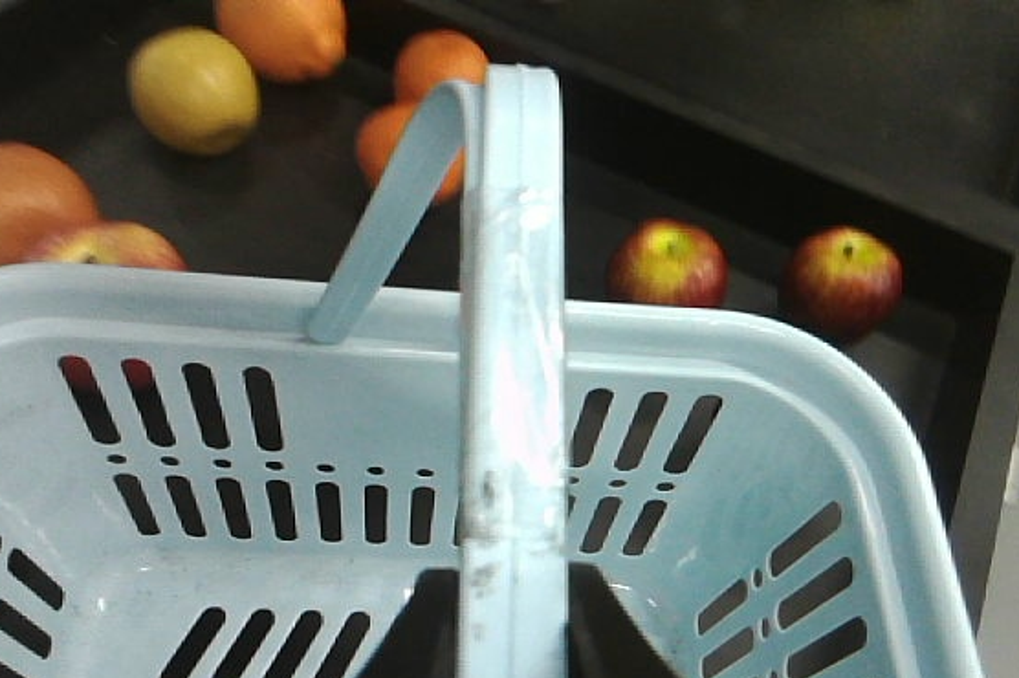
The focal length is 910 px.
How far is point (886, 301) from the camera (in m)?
0.57
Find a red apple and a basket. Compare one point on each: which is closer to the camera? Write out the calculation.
Red apple: pixel (669, 264), depth ≈ 56.0 cm
Basket: pixel (219, 495), depth ≈ 31.8 cm
Compare the depths: 31.8 < 56.0
Closer: basket
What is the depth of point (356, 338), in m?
0.25
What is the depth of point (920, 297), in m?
0.65
